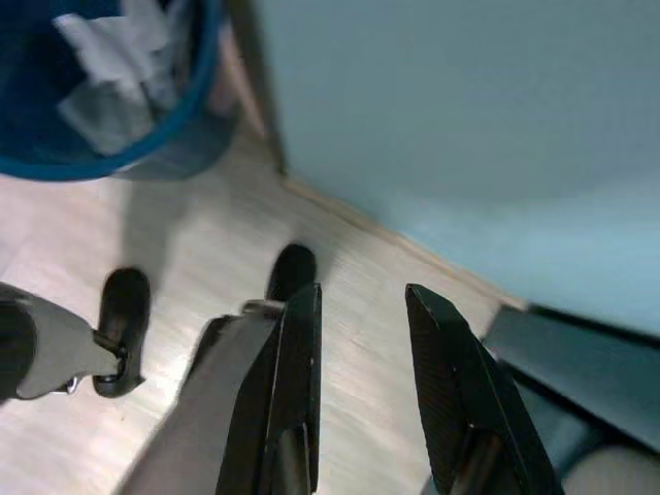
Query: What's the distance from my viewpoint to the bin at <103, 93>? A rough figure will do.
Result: 552 mm
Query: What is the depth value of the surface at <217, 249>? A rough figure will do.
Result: 631 mm
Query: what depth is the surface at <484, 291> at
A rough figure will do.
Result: 679 mm
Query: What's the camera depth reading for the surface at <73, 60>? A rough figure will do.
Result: 537 mm
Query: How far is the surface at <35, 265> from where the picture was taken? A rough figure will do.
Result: 606 mm
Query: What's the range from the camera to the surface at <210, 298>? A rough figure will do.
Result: 634 mm
